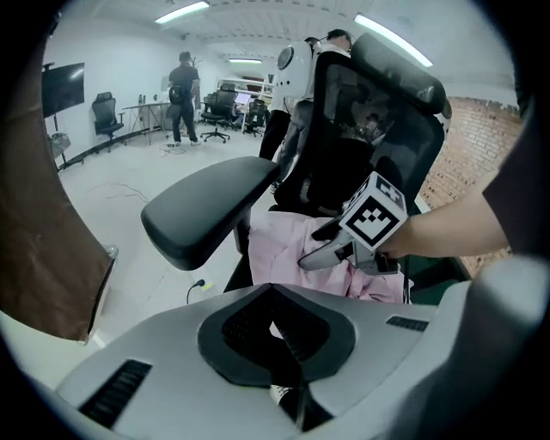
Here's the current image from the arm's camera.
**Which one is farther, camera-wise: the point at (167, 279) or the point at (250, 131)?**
point at (250, 131)

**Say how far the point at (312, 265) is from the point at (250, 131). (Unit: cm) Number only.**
479.4

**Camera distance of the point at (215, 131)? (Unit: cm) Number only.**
246.4

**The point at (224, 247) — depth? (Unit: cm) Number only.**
81.5

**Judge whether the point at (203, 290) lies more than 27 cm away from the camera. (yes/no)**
yes

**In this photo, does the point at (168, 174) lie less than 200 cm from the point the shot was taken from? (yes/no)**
yes

